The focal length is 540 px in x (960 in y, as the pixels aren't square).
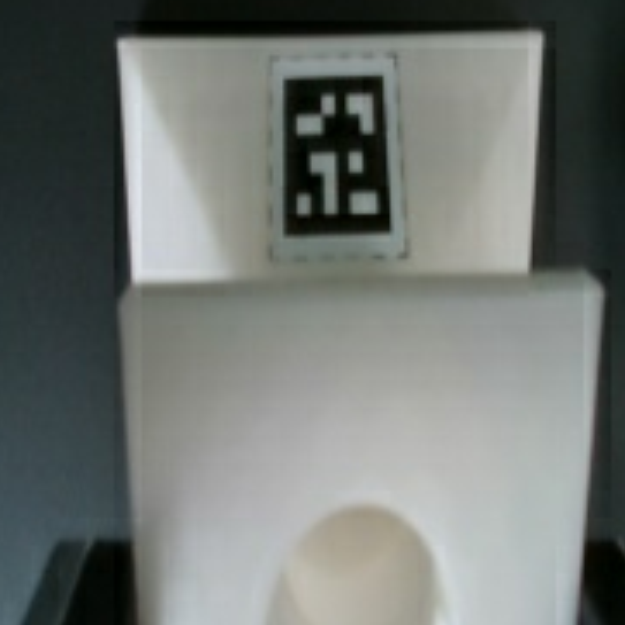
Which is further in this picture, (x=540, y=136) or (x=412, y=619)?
(x=540, y=136)

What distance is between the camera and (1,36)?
0.118 m

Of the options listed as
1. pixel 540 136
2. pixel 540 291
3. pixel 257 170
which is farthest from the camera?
pixel 540 136

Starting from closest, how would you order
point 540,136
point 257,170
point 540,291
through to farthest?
1. point 540,291
2. point 257,170
3. point 540,136

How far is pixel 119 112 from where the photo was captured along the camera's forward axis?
0.398 ft

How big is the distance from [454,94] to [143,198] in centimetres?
6.2

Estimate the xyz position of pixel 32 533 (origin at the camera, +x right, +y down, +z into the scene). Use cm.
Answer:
(-7.0, 3.1, 13.7)

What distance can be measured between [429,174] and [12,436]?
4.10 inches

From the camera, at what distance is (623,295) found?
5.25 inches

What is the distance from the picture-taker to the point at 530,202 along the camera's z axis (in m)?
0.116

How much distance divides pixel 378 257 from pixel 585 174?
0.056 meters

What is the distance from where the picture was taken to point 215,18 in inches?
4.70

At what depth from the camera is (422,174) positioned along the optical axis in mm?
111

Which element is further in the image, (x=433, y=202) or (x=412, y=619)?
(x=433, y=202)

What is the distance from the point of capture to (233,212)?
9.9 cm

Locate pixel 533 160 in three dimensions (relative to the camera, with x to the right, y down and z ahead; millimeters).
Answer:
(47, -18, 116)

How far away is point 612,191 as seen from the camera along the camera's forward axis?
12.9 centimetres

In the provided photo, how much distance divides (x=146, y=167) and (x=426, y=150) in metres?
0.055

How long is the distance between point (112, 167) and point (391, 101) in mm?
63

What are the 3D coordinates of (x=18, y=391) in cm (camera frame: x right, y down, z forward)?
(-7.0, 1.1, 13.1)

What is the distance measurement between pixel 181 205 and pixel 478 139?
0.199ft

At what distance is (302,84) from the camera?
10.6cm

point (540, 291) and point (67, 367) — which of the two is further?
point (67, 367)
